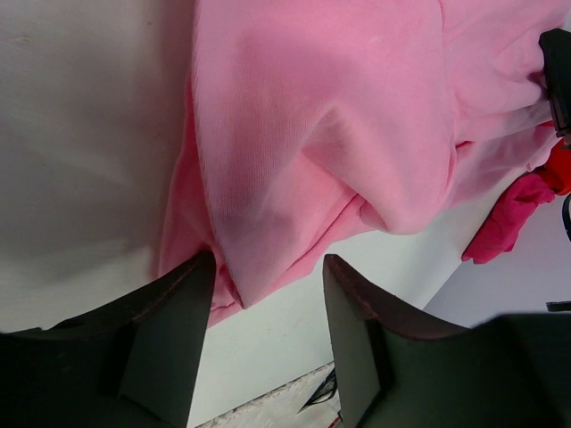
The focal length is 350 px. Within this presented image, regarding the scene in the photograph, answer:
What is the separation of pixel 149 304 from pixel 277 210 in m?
0.07

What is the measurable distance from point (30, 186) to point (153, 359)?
0.07m

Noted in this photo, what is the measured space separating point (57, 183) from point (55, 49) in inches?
1.58

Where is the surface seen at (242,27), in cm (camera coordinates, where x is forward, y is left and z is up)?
(9.9, 1.1, 5.5)

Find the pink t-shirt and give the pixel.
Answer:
(312, 134)

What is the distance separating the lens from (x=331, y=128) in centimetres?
12.6

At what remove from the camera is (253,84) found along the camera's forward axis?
4.10 inches

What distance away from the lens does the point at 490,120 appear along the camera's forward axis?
10.37 inches

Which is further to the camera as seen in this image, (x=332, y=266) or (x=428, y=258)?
(x=428, y=258)

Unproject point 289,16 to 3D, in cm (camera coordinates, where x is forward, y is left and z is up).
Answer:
(10.8, -0.2, 6.4)

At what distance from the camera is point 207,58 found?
0.09m

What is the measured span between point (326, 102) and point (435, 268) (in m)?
0.56

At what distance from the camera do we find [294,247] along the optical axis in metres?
0.17

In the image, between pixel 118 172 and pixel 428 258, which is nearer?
pixel 118 172

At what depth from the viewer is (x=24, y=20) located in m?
0.08

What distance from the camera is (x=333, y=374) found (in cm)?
56.9

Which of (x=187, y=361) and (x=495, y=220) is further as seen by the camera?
(x=495, y=220)

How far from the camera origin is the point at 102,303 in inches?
5.92
